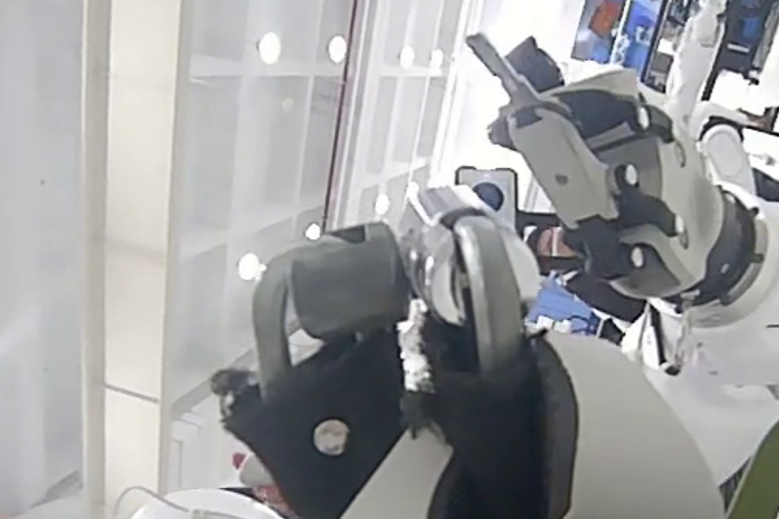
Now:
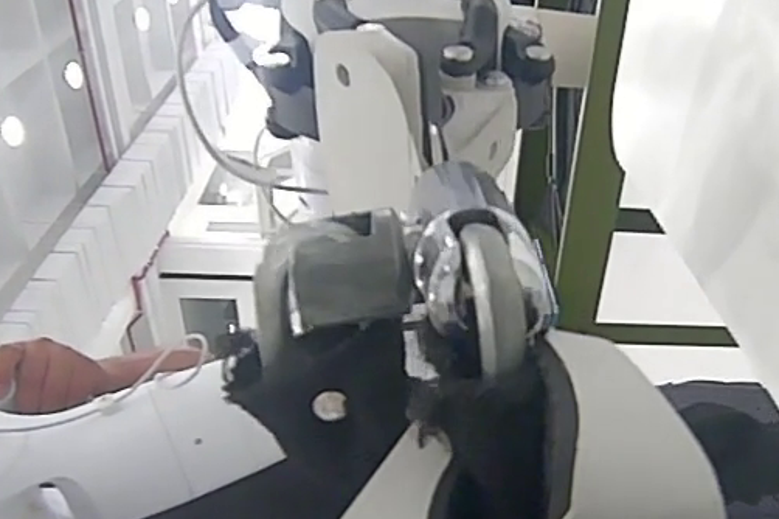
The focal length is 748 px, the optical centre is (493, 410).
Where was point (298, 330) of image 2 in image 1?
moved
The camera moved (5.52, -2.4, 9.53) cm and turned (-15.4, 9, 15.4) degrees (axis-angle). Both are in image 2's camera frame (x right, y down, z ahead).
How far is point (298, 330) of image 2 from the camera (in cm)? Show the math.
Match in image 1: it moved, so can't triangulate
Estimated depth ≈ 11.6 cm
